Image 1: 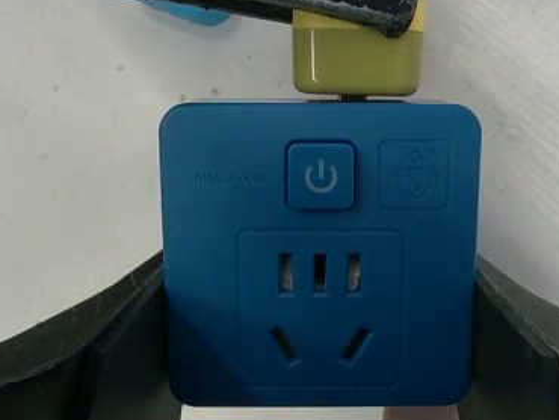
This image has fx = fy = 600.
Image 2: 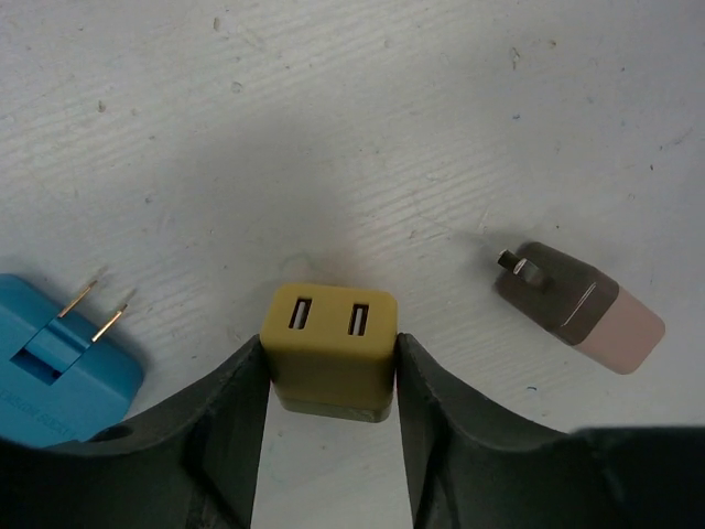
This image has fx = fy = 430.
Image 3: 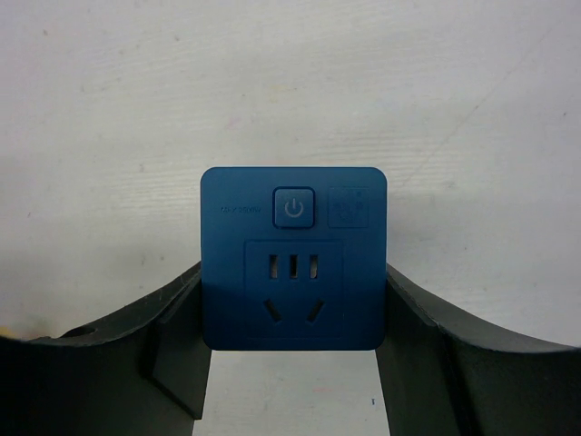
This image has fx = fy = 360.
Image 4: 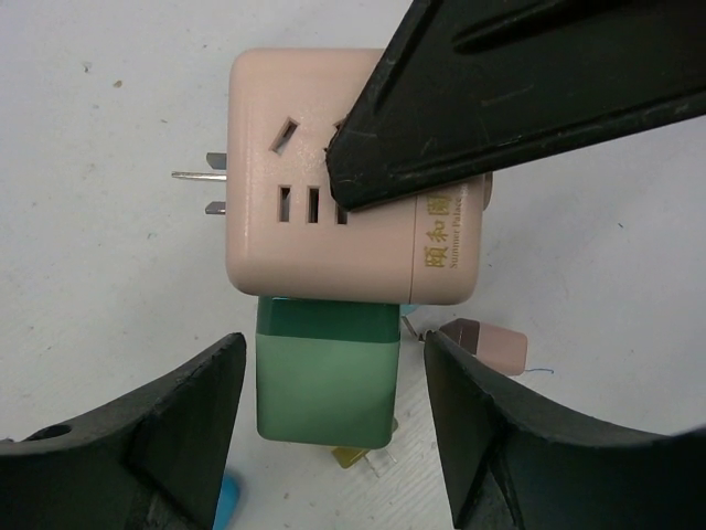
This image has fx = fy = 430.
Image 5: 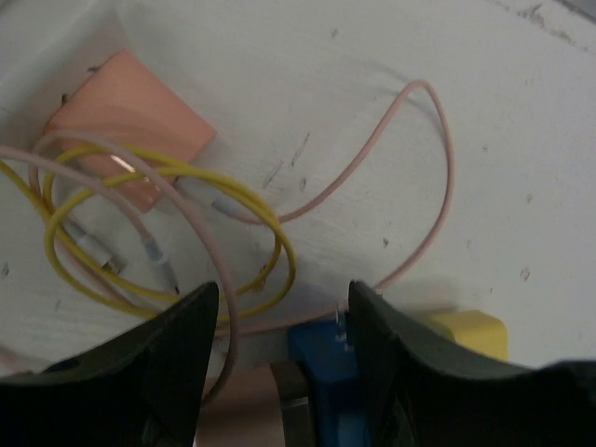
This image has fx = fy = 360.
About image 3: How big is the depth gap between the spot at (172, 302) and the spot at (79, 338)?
My estimate is 29 mm.
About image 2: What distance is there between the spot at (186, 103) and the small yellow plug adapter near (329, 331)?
They're about 86 mm apart.
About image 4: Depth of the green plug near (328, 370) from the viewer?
The depth is 121 mm.
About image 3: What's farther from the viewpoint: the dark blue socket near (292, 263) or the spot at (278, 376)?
The spot at (278, 376) lies farther out.
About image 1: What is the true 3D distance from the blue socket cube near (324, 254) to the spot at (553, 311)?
The distance is about 41 mm.
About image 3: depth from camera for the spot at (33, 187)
I'd estimate 268 mm.
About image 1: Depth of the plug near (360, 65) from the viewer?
That's 115 mm.
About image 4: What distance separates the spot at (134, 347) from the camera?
The spot at (134, 347) sits about 267 mm away.
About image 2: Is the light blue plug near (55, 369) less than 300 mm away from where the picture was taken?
yes
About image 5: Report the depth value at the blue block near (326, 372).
I'd say 131 mm.
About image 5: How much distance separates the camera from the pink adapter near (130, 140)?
About 125 mm from the camera.
